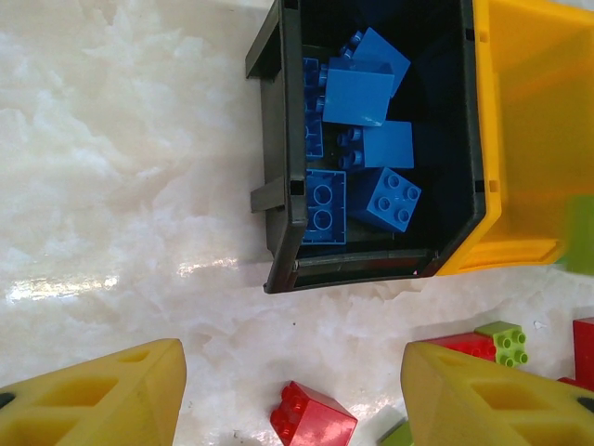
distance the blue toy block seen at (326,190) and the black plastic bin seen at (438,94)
approx. 9.4 centimetres
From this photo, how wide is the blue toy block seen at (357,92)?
approx. 3.9 centimetres
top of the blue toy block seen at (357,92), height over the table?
approx. 6.0 centimetres
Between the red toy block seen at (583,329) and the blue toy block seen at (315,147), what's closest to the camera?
the blue toy block
